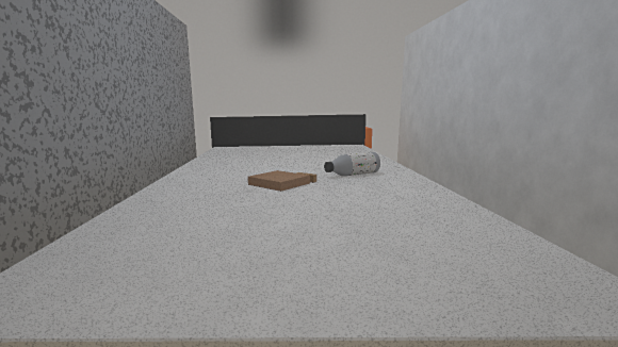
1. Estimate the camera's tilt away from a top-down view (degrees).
around 79 deg
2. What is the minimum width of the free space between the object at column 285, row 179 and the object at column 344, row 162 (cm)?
around 8.3 cm
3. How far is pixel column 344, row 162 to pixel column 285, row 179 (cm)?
around 20.3 cm
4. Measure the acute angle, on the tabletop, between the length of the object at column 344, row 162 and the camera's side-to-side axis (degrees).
around 29 deg
